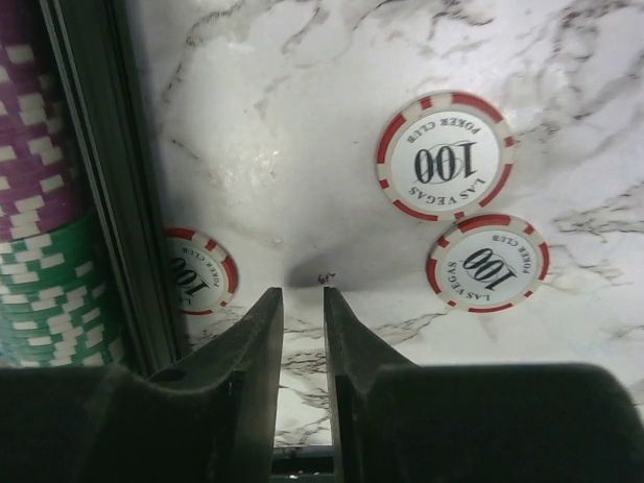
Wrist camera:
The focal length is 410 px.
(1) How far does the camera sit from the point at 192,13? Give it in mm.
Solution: 111 millimeters.
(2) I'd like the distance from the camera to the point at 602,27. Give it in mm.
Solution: 103 millimeters.
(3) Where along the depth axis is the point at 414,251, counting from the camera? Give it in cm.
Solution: 14.5 centimeters.
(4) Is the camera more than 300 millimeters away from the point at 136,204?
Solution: No.
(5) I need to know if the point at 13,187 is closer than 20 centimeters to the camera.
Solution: Yes.
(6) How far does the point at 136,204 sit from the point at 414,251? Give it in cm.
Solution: 9.2 centimeters.
